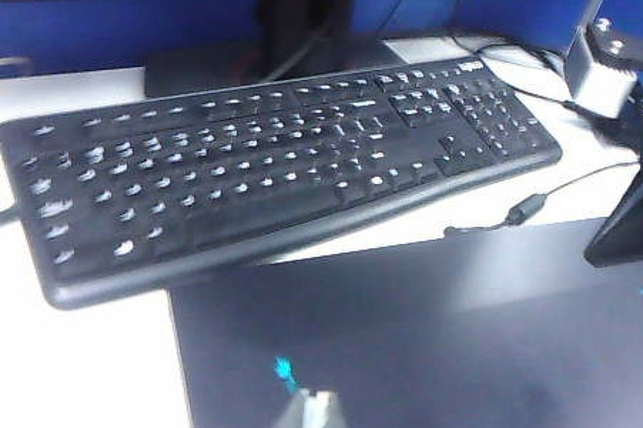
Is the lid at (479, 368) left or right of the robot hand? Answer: Right!
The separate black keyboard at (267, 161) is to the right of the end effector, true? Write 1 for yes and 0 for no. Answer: 0
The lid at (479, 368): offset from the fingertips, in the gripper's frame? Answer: 6.6 cm right, then 21.7 cm down, then 20.0 cm forward
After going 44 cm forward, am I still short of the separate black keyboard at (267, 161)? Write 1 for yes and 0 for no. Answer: 0
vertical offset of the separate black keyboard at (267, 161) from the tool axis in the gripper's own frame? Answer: 15.8 cm down
